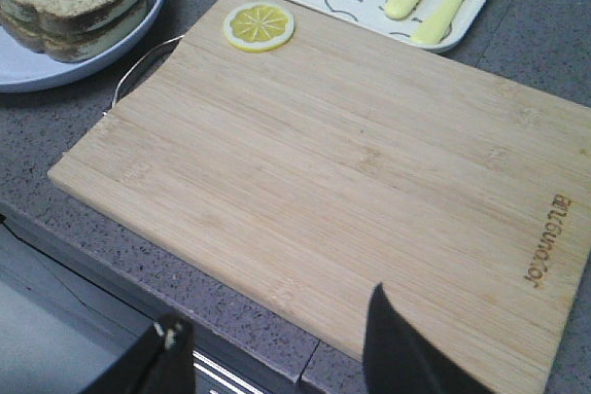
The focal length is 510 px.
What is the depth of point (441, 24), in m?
0.424
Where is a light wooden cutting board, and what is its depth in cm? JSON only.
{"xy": [334, 164], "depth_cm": 34.5}
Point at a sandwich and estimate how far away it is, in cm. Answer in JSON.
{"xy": [68, 16], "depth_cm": 38.4}
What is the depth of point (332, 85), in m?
0.382
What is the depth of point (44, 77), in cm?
38.0
